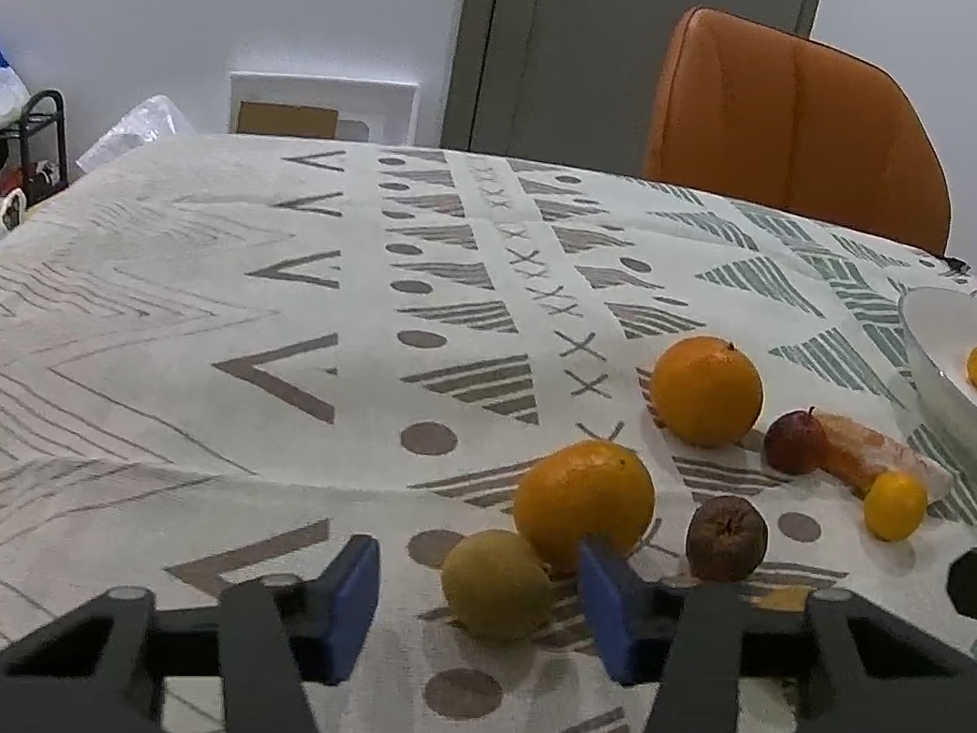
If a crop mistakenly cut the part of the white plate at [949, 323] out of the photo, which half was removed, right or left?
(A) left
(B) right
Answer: B
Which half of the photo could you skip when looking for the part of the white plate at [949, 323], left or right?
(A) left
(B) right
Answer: A
